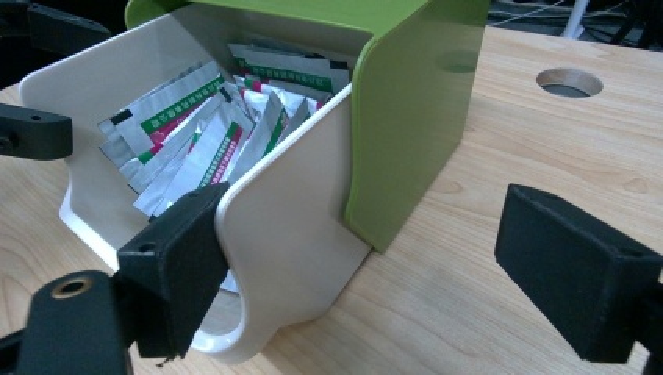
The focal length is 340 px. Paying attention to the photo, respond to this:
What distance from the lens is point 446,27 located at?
0.481 ft

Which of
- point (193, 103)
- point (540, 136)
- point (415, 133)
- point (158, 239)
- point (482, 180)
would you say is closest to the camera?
point (158, 239)

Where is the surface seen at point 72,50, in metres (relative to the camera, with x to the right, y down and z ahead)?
(-0.163, -0.086, 0.213)

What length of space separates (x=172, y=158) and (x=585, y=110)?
11.89 inches

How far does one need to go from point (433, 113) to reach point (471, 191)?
0.246 feet

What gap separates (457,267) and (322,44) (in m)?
0.148

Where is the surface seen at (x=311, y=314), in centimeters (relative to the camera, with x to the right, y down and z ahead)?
(-0.9, 6.2, 16.4)

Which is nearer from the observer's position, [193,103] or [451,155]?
[193,103]

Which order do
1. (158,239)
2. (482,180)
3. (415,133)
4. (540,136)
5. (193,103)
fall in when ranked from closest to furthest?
(158,239), (415,133), (193,103), (482,180), (540,136)

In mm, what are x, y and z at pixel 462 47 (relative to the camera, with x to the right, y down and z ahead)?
(68, -72, 175)

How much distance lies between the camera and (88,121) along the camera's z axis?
164 millimetres

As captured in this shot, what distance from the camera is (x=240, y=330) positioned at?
101mm

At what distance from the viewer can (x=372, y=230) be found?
16.5cm

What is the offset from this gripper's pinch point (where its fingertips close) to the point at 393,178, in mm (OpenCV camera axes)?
(21, -10, 49)

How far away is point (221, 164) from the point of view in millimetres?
169

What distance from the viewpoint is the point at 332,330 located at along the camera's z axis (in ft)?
0.568

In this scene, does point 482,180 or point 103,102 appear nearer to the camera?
point 103,102

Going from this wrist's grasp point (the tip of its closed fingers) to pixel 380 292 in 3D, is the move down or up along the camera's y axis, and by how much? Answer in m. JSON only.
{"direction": "down", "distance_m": 0.051}

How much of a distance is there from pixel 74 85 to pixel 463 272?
8.50 inches

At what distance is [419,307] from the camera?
17.6 centimetres

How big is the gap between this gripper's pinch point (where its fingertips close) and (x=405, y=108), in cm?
5.4

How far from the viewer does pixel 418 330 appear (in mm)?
168

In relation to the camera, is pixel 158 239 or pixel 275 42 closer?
pixel 158 239

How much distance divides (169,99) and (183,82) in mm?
13

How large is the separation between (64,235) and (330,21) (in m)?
0.244

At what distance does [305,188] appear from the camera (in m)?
0.097

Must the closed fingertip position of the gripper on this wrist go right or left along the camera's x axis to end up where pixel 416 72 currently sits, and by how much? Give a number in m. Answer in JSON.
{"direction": "right", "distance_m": 0.026}
